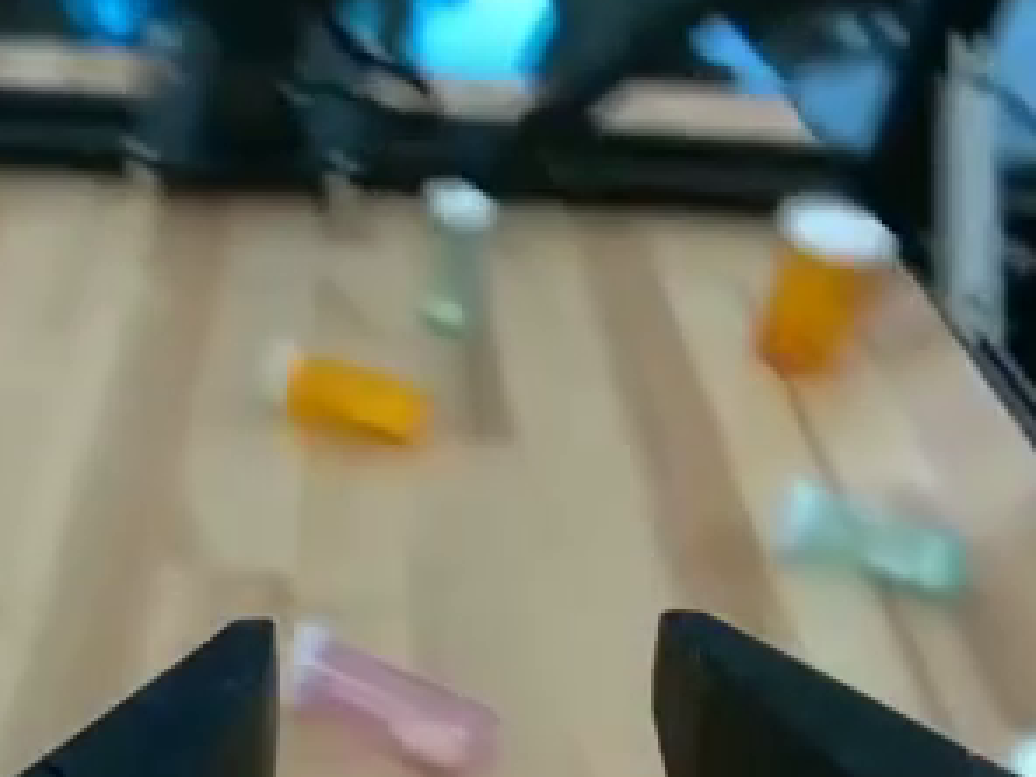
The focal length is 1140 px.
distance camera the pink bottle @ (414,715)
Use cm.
approximately 35.8 centimeters
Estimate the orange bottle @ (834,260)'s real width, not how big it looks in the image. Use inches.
approximately 1.7 inches
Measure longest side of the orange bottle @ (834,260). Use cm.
approximately 7.5 centimeters
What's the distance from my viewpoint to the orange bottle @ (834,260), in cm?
approximately 49.3 centimeters
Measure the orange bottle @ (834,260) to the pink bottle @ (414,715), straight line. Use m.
approximately 0.287 meters
